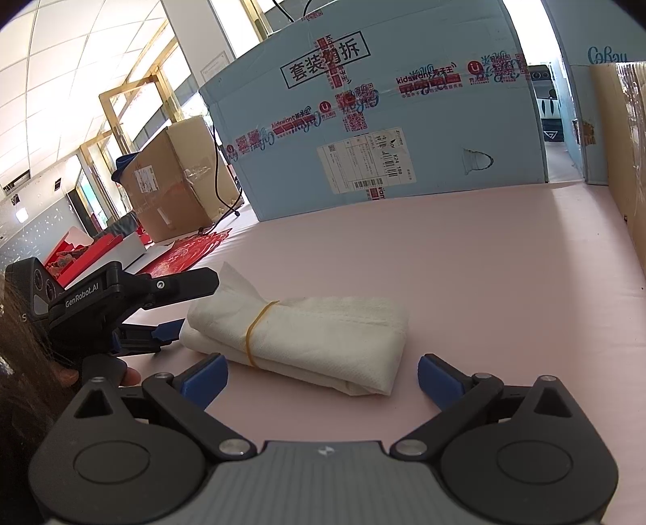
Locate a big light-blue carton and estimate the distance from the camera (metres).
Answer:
(375, 120), 0.333 metres

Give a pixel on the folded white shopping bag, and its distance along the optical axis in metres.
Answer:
(314, 335), 0.154 metres

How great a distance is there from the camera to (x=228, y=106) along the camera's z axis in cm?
41.5

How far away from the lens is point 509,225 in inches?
9.20

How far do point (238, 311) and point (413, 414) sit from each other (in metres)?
0.132

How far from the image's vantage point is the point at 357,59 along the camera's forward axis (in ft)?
0.949

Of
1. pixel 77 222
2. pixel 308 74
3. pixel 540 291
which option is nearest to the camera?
pixel 540 291

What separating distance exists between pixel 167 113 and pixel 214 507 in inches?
150.09

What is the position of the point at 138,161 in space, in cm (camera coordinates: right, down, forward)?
(-53.7, -36.2, 69.8)

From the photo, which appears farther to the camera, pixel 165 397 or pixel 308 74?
pixel 308 74

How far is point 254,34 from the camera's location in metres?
1.655

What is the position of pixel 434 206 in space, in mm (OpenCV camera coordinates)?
(126, -92, 322)

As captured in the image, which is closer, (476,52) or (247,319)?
(247,319)

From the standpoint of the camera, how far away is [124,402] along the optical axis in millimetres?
73

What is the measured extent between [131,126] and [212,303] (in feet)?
15.114

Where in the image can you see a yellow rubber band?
(248,334)

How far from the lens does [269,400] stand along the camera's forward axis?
177 millimetres

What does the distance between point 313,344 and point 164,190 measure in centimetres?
76.9

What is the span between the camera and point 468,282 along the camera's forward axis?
0.197m

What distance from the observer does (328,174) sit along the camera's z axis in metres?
0.417

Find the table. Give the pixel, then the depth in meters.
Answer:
(464, 257), 0.222 meters
